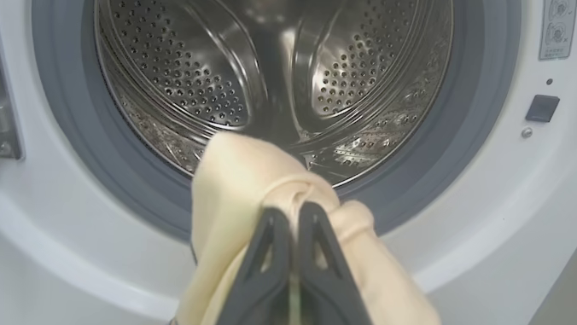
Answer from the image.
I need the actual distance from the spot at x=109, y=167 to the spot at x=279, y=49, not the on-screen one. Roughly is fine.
13 inches

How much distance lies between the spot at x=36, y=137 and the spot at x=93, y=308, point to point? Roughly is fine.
6 inches

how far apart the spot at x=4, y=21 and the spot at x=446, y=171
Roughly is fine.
12 inches

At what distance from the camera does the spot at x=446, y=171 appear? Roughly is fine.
13 inches

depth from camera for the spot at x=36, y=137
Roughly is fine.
11 inches

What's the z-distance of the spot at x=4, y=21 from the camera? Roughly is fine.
9 inches

